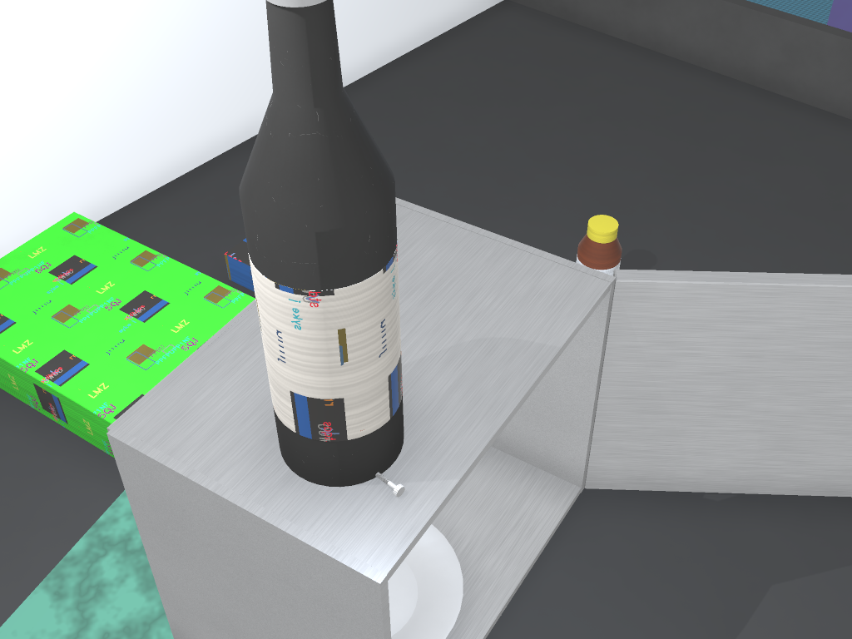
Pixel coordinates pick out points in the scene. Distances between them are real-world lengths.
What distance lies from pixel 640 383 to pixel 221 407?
1.104 ft

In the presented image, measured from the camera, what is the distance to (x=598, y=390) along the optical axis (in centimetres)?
80.9

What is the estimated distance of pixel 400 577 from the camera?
0.813 metres

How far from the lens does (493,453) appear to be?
913mm

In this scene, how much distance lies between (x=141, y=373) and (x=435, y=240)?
0.327 metres

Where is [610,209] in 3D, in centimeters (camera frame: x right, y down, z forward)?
(21.8, -13.0, 120.2)

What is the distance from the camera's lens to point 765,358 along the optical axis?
77.4 cm

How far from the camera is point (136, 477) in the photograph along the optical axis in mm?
639

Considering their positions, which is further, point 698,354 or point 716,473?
point 716,473

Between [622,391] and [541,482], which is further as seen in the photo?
[541,482]

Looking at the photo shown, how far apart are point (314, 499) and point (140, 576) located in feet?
1.029

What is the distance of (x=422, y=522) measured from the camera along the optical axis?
57.3 cm

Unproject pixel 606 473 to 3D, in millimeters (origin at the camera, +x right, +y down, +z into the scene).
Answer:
(156, 133, 873)

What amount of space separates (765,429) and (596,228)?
275mm

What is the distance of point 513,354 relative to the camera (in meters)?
0.674

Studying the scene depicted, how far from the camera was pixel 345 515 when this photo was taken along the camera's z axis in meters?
0.577

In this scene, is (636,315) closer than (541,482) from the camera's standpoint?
Yes
